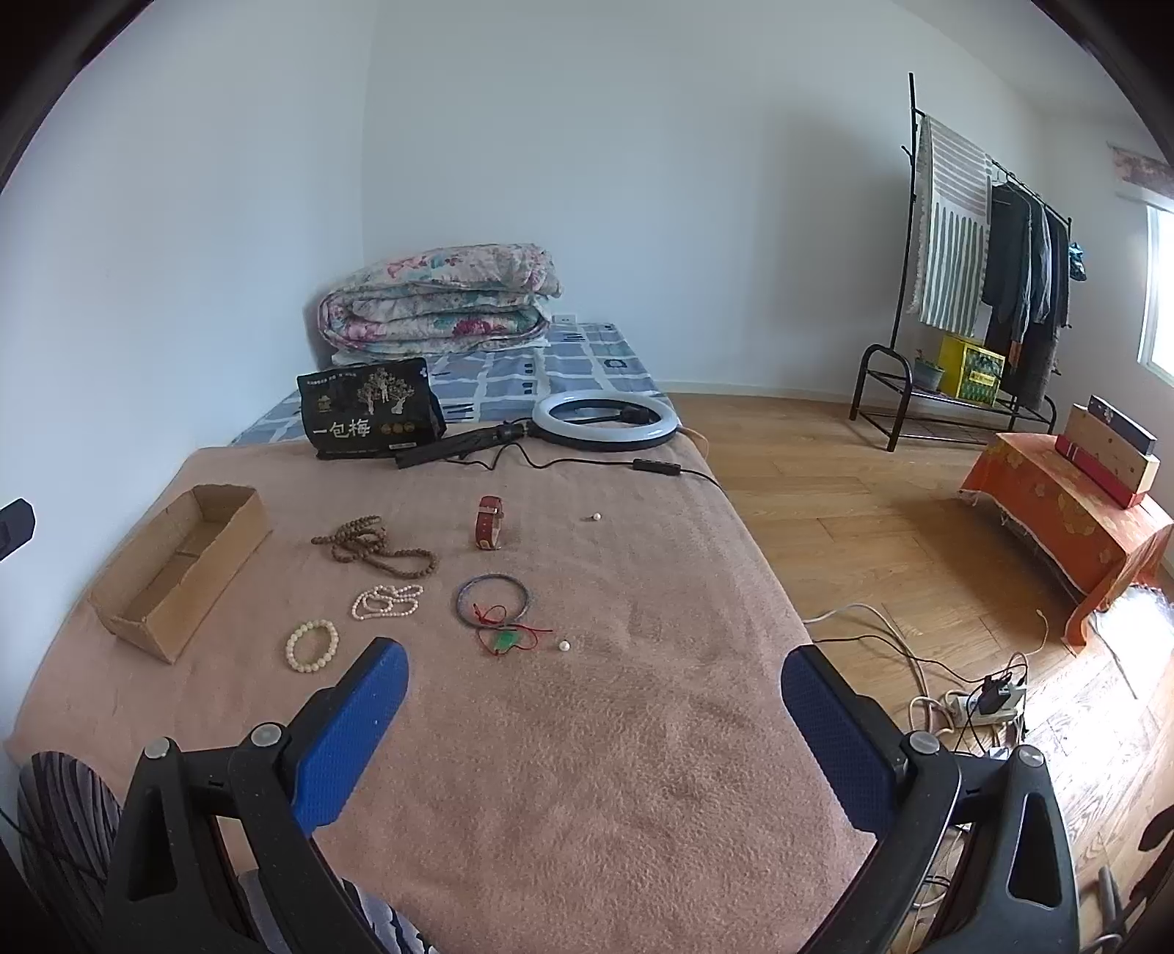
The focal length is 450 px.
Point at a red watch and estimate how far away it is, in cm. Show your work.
Pixel: (486, 531)
Edges: (486, 548), (492, 496)
Size in pixels = √((492 − 486)² + (548 − 496)²) = 52 px
Physical size ≈ 5.6 cm
Distance from the camera = focal length × physical size ÷ size in pixels = 450 × 5.6 ÷ 52 = 48.5 cm
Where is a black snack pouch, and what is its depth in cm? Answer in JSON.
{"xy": [381, 409], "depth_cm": 63.3}
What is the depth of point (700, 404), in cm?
181.4
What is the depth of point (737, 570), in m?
0.47
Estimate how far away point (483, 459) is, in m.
0.67
